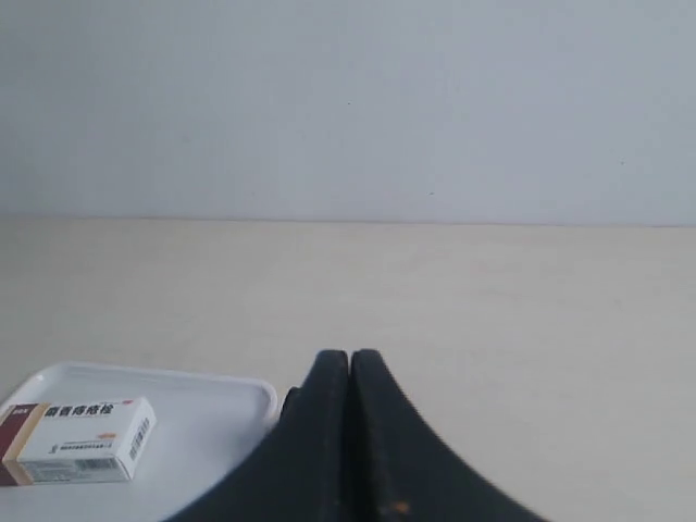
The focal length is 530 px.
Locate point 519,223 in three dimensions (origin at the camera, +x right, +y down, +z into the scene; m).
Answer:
(0.208, -0.019, 0.646)

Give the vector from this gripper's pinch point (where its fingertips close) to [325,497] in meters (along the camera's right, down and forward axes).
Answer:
(-0.004, -0.003, -0.056)

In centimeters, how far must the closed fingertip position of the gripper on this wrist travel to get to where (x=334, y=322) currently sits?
42.5

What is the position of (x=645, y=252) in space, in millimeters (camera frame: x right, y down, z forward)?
(316, 14, 573)

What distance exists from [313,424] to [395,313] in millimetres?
462

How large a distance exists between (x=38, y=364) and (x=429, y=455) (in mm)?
584

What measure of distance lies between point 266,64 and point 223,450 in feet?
1.318

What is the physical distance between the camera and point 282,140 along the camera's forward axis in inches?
25.77

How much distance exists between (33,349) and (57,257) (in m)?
0.192

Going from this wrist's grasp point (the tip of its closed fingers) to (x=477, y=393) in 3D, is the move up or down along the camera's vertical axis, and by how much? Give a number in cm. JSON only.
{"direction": "down", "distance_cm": 9.3}

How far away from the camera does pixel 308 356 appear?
0.507 meters

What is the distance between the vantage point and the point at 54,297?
65.0cm

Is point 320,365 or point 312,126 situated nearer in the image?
point 320,365

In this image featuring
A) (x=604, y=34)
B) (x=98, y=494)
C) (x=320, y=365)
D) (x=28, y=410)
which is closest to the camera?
(x=320, y=365)

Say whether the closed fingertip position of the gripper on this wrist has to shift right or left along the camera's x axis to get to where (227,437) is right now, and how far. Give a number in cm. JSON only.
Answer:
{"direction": "left", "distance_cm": 9.9}

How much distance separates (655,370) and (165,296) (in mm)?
496

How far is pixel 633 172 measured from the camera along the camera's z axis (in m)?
0.578

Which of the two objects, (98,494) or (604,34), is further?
(604,34)

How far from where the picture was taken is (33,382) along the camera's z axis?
20.76 inches

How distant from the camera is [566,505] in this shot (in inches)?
14.12

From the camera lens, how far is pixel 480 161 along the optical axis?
0.611m

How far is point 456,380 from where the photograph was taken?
46.0cm

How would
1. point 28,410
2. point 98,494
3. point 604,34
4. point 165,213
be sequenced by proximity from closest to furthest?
1. point 98,494
2. point 28,410
3. point 604,34
4. point 165,213

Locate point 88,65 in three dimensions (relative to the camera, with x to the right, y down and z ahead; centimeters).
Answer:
(-31.3, -21.1, 65.7)

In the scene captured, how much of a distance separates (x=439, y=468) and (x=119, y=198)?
2.576 ft

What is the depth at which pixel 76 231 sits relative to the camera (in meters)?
0.787

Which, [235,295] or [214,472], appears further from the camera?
[235,295]
